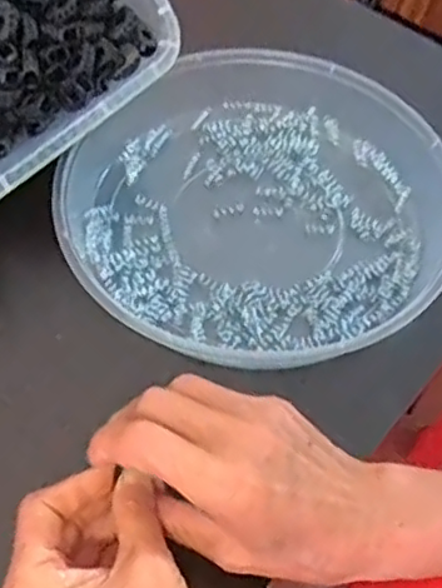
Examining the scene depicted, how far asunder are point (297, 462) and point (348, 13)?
436 mm

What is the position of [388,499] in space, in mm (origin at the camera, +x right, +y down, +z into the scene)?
(73, 89, 321)

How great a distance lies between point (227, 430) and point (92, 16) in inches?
10.48

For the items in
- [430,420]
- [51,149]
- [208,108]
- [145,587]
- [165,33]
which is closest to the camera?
[145,587]

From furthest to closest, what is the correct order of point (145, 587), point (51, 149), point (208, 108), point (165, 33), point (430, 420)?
point (430, 420), point (208, 108), point (165, 33), point (51, 149), point (145, 587)

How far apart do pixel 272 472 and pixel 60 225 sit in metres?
0.204

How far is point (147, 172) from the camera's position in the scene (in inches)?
19.31

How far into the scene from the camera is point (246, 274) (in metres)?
0.447

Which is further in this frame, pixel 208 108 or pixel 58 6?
pixel 208 108

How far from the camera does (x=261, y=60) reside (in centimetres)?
51.8

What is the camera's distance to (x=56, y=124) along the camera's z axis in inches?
16.98

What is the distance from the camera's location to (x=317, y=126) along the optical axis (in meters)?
0.520

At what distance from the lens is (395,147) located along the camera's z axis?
0.497 meters

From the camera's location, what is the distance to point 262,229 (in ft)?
1.546

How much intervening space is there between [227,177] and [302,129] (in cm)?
6.7

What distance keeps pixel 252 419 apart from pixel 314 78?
0.289 m

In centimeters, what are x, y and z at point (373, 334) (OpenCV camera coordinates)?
(8.1, 2.2, 39.6)

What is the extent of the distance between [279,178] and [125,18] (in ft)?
0.442

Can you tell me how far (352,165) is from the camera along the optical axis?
0.506m

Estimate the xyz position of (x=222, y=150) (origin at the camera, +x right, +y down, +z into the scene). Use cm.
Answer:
(0.1, -9.5, 50.5)

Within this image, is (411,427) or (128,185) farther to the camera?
(411,427)

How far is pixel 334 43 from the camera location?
2.095 feet

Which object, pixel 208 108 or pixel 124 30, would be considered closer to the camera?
pixel 124 30
